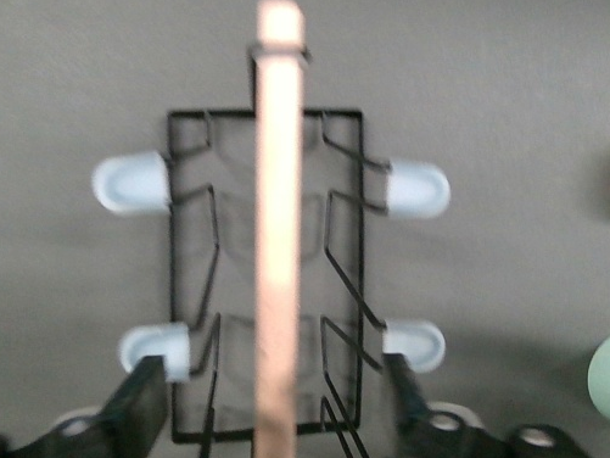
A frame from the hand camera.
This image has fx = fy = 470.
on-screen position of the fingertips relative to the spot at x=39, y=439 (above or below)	above
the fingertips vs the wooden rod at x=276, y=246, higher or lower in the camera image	lower
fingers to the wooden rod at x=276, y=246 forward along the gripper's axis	6 mm
